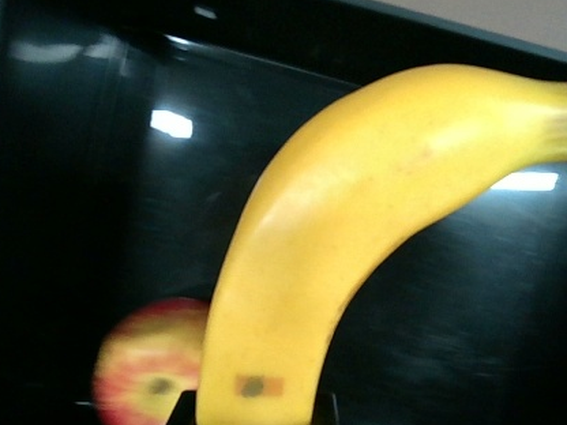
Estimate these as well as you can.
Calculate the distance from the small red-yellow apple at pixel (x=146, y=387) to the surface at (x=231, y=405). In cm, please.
11.8 centimetres

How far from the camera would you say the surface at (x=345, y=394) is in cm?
29.6 centimetres

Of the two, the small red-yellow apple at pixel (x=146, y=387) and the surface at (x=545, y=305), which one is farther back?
the surface at (x=545, y=305)

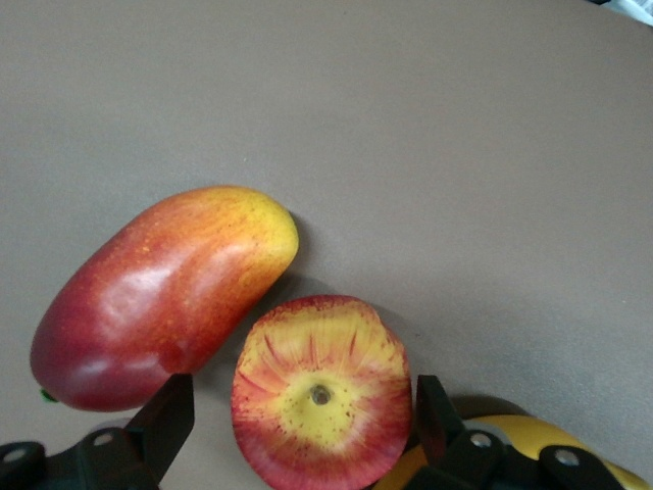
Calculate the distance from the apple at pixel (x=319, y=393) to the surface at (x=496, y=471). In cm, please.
5.8 centimetres

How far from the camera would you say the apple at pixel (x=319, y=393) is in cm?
13.3 centimetres

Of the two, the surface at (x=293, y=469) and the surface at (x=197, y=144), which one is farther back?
the surface at (x=197, y=144)

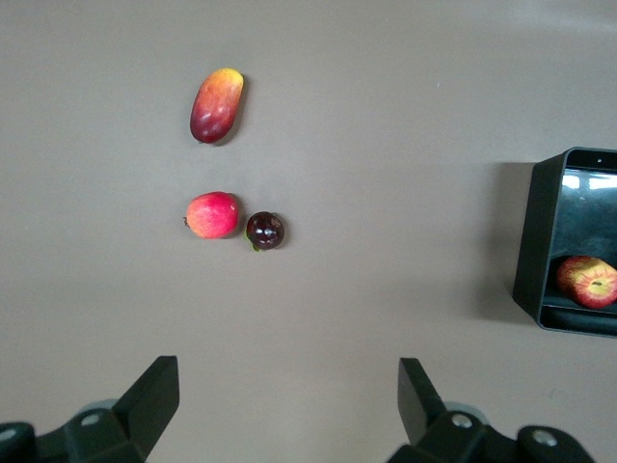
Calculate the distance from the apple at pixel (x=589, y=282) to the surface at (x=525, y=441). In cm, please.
54.0 centimetres

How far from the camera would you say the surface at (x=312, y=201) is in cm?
61.5 centimetres

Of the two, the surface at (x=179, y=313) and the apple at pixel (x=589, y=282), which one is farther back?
the surface at (x=179, y=313)

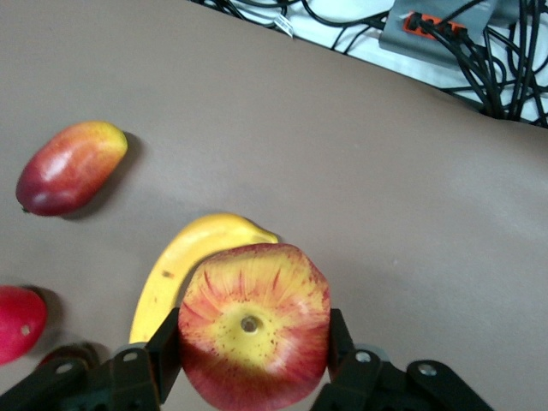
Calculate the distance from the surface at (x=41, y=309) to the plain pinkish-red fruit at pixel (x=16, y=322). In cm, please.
2.7 centimetres

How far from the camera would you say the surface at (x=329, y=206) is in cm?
35.3 centimetres

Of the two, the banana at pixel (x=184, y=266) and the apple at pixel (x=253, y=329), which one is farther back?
the banana

